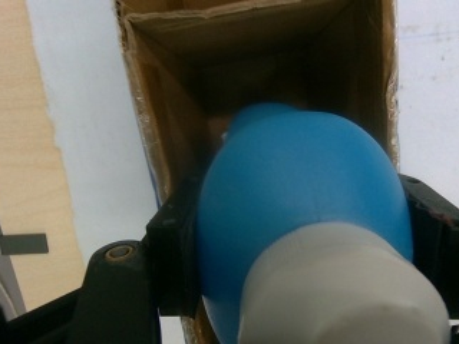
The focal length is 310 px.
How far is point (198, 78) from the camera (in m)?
0.257
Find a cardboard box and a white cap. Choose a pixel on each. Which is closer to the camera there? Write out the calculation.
Cardboard box: at (299, 62), depth ≈ 27.3 cm
White cap: at (334, 290), depth ≈ 4.9 cm
Depths: 4.9 < 27.3
Answer: white cap
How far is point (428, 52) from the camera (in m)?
0.278
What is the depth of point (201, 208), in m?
0.082
